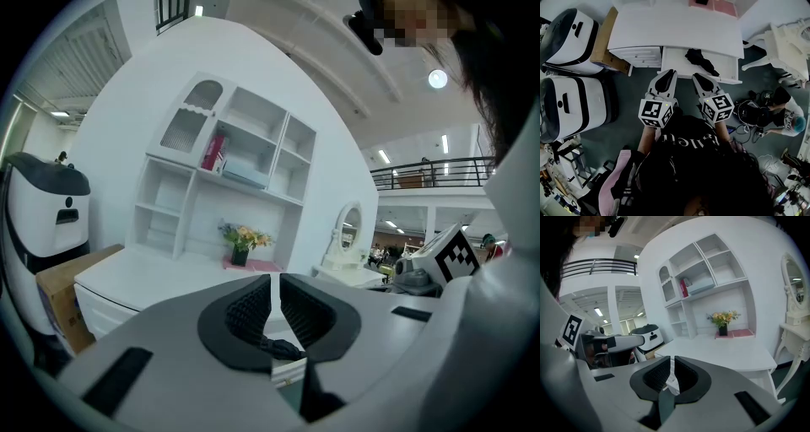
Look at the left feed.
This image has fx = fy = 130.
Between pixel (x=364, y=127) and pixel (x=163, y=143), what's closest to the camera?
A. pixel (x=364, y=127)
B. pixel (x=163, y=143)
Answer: B
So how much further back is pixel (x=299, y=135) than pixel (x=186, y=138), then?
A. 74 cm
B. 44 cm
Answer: B
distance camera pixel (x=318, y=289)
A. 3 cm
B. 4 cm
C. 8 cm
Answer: C
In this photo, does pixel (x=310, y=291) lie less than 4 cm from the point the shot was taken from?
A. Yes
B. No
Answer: B
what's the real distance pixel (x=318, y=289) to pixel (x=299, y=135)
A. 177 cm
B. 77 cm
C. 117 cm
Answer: C
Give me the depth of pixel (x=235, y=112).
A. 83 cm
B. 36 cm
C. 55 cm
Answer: A
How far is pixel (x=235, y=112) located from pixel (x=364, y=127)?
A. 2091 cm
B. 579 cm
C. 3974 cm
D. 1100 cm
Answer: B
